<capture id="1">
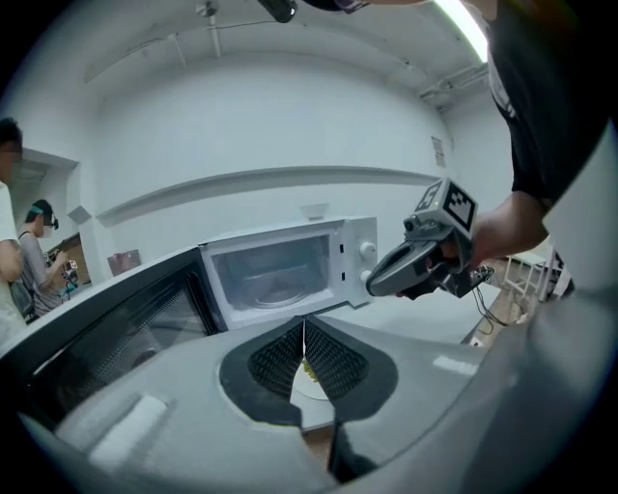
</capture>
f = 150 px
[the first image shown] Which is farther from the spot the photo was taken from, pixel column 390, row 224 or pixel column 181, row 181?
pixel column 390, row 224
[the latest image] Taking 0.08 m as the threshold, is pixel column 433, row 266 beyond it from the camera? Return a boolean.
True
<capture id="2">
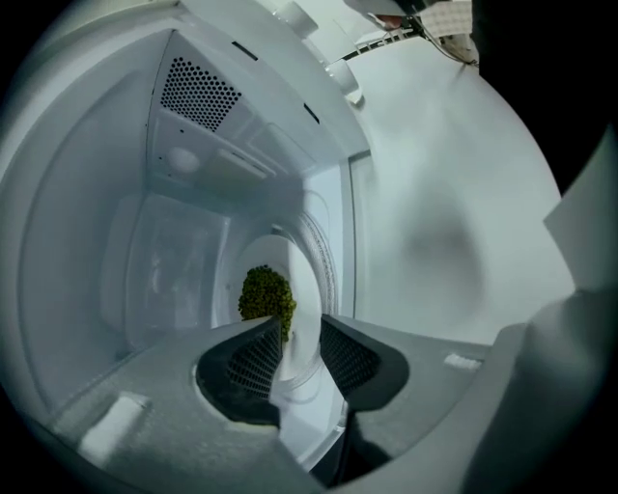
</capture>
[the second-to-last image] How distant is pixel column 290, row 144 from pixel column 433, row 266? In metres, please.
1.47
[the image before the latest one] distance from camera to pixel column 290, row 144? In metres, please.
1.21
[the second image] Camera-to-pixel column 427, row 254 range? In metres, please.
0.12
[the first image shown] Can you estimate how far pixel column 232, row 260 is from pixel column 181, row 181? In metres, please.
1.15
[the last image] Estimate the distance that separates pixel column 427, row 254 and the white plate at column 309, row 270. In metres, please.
0.12
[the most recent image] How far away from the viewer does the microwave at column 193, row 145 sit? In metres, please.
0.11
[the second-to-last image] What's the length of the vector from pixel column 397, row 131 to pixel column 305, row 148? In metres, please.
1.42
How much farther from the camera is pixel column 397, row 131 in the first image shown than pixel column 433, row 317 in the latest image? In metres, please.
1.41
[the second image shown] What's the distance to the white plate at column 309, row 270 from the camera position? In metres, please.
0.13
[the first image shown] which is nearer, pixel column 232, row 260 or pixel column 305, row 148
pixel column 232, row 260
